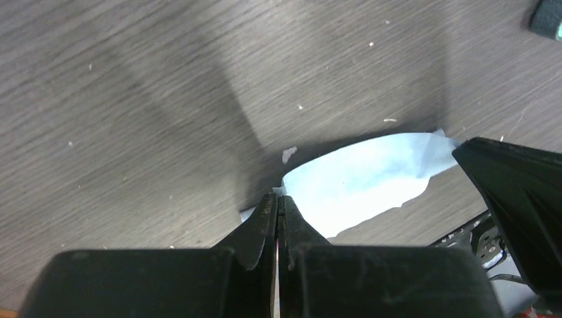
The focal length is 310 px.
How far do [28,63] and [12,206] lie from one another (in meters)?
0.063

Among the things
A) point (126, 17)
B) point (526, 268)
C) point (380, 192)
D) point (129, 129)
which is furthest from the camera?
point (380, 192)

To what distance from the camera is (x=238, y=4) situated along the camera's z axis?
0.114 m

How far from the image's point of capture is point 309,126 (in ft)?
0.521

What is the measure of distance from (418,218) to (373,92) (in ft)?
0.478

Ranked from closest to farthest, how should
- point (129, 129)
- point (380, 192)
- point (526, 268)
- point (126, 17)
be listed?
point (126, 17) < point (129, 129) < point (526, 268) < point (380, 192)

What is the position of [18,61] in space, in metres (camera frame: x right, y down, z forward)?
(-0.085, -0.032, 0.099)

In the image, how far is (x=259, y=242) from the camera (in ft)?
0.279

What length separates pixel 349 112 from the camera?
16.3cm

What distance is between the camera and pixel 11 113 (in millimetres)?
106

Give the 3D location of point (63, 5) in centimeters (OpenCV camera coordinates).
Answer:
(-6.8, -4.8, 9.5)

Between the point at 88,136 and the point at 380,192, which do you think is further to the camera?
the point at 380,192

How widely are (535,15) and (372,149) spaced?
118 mm

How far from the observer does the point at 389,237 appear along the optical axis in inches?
10.11

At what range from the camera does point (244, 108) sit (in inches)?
5.47

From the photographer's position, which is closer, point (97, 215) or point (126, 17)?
point (126, 17)

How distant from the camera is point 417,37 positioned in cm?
15.3

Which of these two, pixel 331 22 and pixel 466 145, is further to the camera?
pixel 466 145

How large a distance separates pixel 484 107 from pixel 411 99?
7.0cm

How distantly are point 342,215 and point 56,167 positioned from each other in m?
0.159

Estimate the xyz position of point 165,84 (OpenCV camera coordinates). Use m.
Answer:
(-0.046, -0.029, 0.120)

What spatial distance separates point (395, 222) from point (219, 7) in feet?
0.681

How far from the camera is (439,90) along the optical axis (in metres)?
0.180
